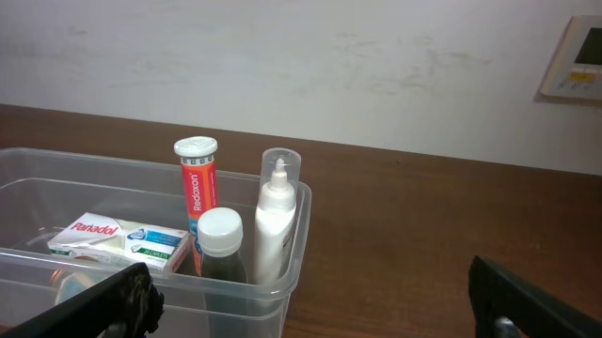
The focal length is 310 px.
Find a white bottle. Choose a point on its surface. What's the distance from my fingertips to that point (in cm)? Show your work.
Where the fingertips would meet: at (297, 280), depth ≈ 9.5 cm
White bottle: at (275, 212), depth ≈ 24.1 cm
Ahead = object depth − fingertip depth = 24.1 − 9.5 = 14.6 cm
Right of the fingertips ≈ -1.8 cm
Down from the fingertips ≈ 0.0 cm
Straight-line distance = √(ahead² + right² + down²) = √(14.6² + (-1.8)² + 0.0²) = 14.7 cm
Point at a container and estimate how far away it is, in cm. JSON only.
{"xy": [57, 184], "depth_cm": 32.5}
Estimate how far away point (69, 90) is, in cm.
67.0
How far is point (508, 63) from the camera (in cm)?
51.1
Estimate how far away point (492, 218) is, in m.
0.433
